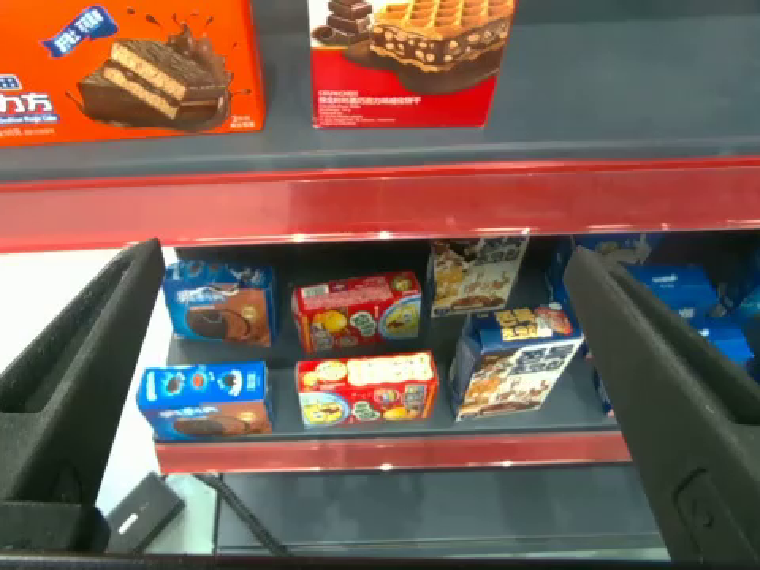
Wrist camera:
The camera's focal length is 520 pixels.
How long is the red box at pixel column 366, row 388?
5.7 inches
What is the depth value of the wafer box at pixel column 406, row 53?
9.8 inches
